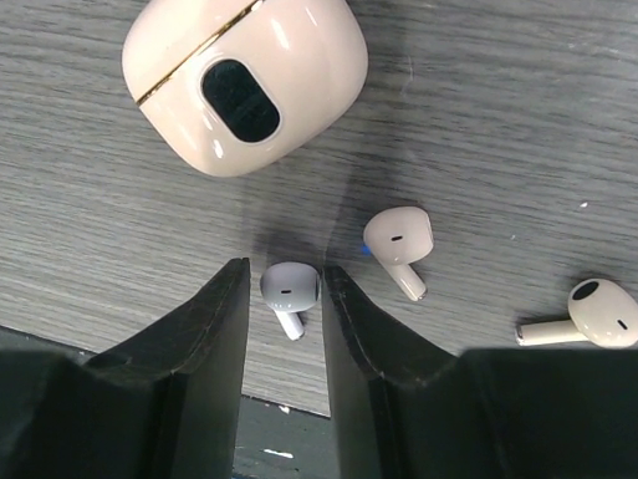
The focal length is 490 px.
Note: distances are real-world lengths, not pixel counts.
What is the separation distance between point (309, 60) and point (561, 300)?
0.097 metres

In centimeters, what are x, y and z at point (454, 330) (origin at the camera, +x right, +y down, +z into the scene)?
(4.1, 2.8, 15.2)

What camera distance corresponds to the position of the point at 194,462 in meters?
0.069

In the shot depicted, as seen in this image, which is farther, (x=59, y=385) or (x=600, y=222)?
(x=600, y=222)

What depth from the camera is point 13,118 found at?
14.2 cm

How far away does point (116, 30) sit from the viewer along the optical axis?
4.78 inches

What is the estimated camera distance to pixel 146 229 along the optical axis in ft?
0.511

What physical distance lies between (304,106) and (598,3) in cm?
6.3

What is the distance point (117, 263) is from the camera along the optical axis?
6.55 inches

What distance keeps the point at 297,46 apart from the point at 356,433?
7.0 centimetres

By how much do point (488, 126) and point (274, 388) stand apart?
122 mm

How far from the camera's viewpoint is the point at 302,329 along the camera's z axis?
6.41 inches

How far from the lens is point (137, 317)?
18.0cm

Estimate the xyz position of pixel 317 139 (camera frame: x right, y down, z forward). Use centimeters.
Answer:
(0.0, -2.6, 12.7)

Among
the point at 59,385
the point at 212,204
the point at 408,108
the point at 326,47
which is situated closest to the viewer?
the point at 59,385

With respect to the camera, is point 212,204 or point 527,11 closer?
point 527,11

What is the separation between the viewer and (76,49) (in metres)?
0.126

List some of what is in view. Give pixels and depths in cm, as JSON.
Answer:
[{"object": "white earbud", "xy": [291, 286], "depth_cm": 14.6}, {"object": "closed pink case", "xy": [244, 51], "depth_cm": 9.4}]
